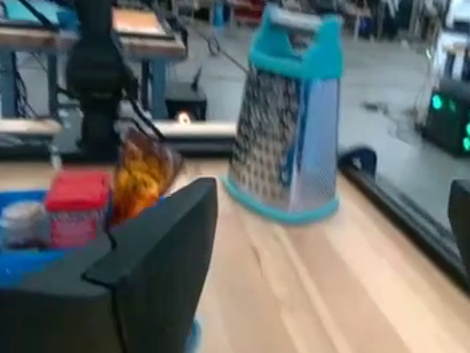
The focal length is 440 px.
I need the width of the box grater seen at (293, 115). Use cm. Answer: About 12.9 cm across.
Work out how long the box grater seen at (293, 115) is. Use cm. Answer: About 25.0 cm, I think.
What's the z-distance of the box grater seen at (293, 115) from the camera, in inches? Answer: The camera is 20.3 in from the box grater seen at (293, 115).
